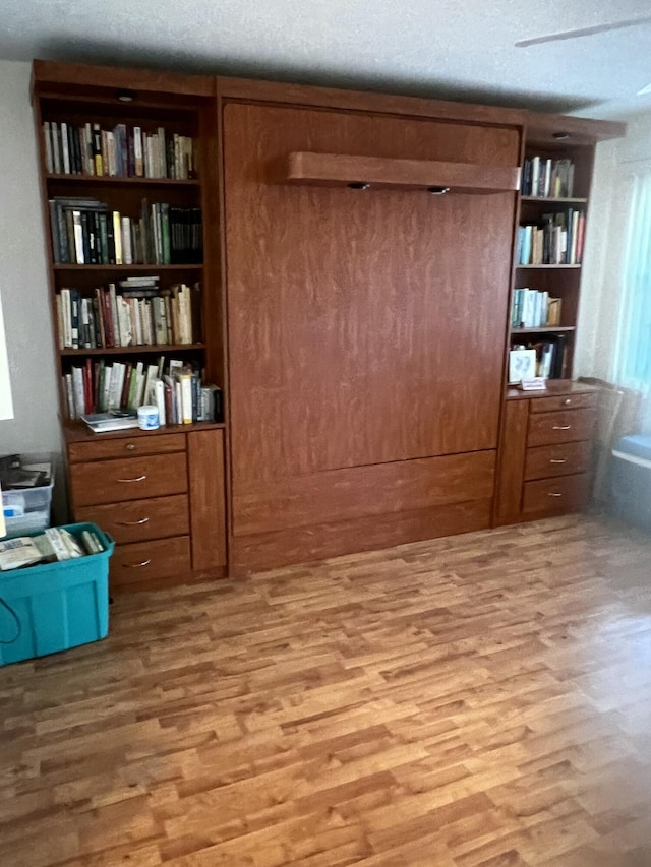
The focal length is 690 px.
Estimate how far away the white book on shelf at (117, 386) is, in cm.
312.3
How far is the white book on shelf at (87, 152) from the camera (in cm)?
285.7
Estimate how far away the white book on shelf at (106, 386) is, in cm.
310.7
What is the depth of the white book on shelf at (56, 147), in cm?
280.1
